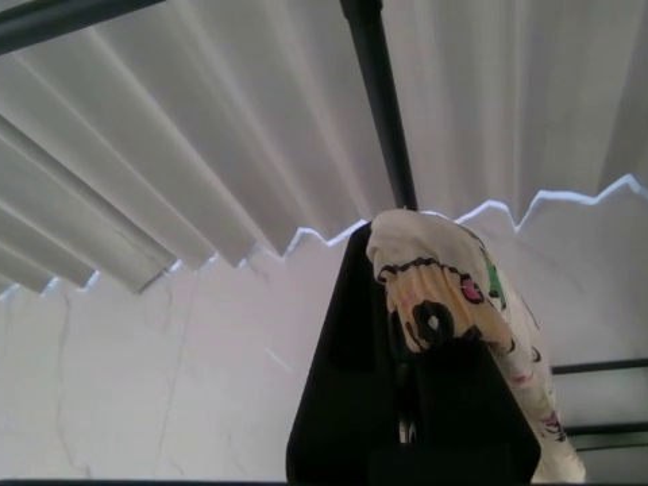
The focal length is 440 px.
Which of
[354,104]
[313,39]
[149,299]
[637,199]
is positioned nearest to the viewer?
[313,39]

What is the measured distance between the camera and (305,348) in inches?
51.69

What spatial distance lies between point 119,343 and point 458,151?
1280 millimetres

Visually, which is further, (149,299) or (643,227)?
(149,299)

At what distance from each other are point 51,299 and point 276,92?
1.328 meters

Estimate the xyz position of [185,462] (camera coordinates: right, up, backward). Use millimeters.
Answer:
(-388, -619, -1247)

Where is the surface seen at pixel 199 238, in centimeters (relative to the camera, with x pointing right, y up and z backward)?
(-41.4, 1.5, -149.0)

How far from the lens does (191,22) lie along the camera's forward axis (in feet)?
2.826

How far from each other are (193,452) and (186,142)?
2.824ft

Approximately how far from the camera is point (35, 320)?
1.722 meters

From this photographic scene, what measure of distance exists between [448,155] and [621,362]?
670mm

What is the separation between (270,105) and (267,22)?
8.16 inches

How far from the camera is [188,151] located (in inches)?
44.81

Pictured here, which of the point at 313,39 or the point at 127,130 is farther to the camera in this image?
the point at 127,130

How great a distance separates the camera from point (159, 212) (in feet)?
4.469

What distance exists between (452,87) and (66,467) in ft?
5.067

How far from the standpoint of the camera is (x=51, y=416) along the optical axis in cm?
148.1

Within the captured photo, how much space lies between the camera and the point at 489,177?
1260mm

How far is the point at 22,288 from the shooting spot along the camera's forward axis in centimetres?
181.8

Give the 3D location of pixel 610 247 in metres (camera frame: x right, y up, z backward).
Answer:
(0.804, -0.013, -1.178)

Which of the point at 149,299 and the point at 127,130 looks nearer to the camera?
the point at 127,130

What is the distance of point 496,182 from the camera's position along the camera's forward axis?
126.6 centimetres

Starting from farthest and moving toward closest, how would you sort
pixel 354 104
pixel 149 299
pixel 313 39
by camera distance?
pixel 149 299 → pixel 354 104 → pixel 313 39
